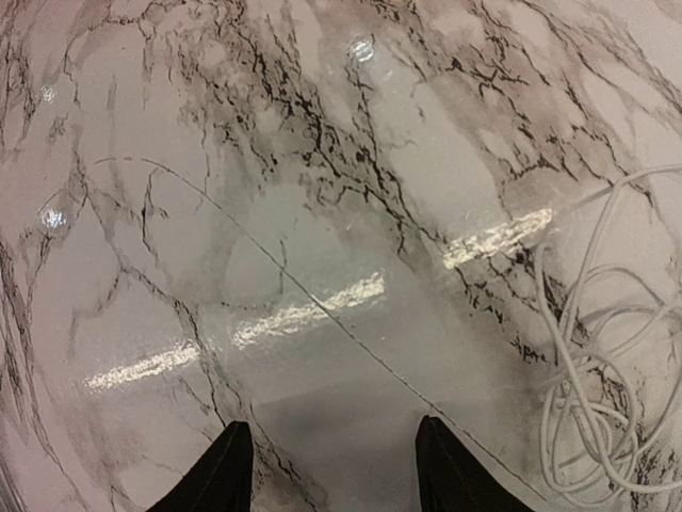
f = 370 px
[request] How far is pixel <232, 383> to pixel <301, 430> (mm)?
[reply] 26 millimetres
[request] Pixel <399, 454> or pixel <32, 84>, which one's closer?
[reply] Pixel <399, 454>
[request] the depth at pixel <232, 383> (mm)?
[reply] 111 millimetres
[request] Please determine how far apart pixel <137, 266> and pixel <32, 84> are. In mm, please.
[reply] 160 millimetres
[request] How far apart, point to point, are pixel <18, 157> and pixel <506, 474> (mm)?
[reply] 269 millimetres
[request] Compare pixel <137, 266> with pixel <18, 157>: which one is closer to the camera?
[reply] Pixel <137, 266>
